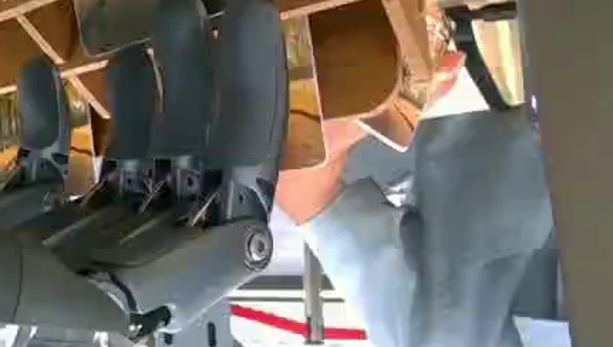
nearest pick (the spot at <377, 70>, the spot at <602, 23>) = spot at <377, 70>
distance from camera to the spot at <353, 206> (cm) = 66.6
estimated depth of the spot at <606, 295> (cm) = 20.0
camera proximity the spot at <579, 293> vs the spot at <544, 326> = spot at <579, 293>
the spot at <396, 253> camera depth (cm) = 67.1
